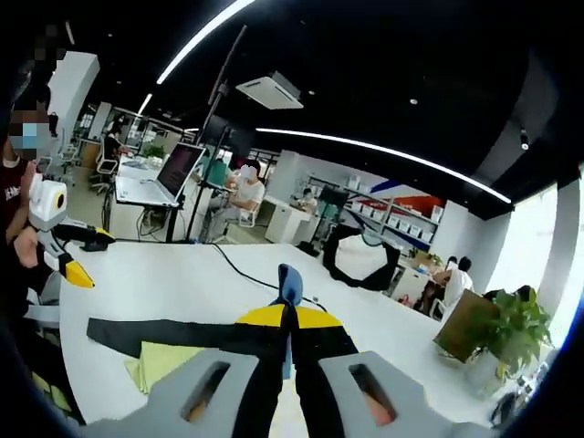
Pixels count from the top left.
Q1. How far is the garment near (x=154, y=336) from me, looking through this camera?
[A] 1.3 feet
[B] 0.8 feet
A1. B

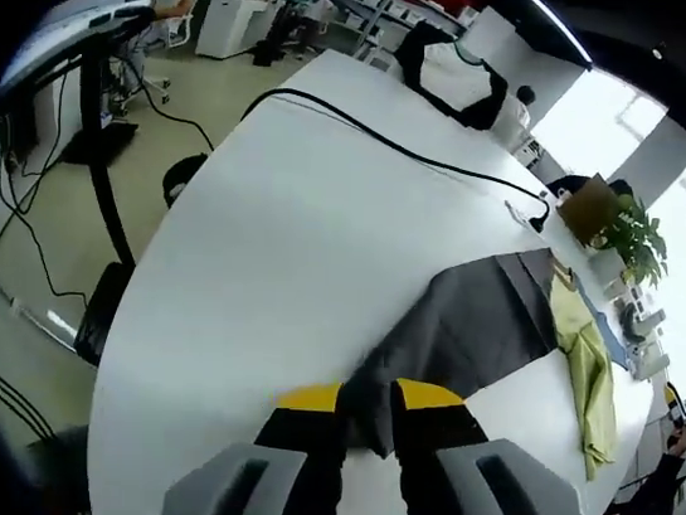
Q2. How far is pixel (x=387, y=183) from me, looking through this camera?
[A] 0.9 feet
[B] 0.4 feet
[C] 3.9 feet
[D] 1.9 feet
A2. A

